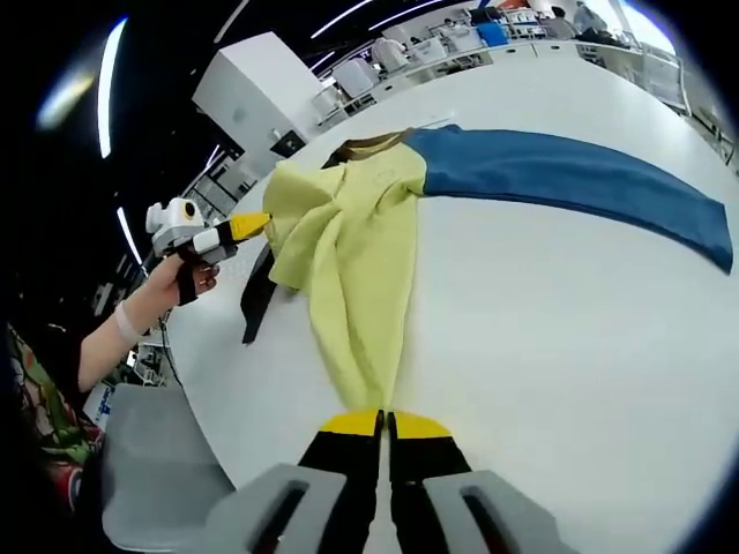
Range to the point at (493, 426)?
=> 3.6 inches
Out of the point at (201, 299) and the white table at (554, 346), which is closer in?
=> the white table at (554, 346)
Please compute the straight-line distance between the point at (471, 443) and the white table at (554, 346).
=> 2.4 inches
